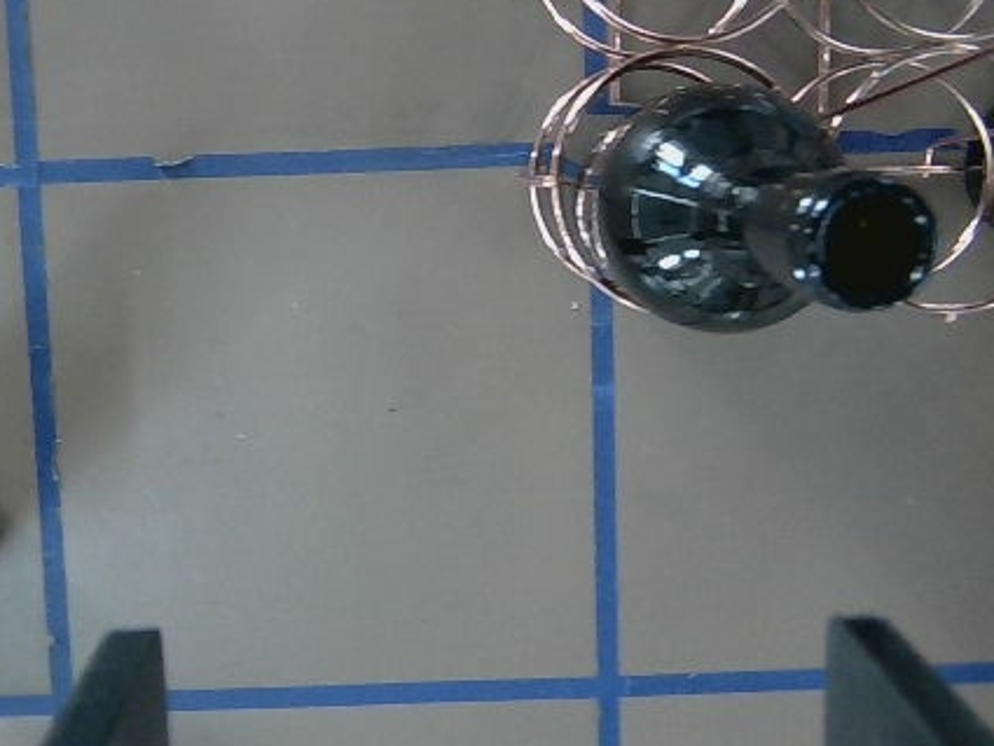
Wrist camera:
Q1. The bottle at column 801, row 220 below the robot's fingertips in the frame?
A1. no

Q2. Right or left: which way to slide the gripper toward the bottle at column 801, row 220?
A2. right

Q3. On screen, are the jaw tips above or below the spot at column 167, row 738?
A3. above

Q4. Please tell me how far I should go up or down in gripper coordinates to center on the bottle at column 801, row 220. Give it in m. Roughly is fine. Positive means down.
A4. -0.06

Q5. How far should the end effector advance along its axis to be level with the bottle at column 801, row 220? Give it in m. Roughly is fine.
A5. 0.06

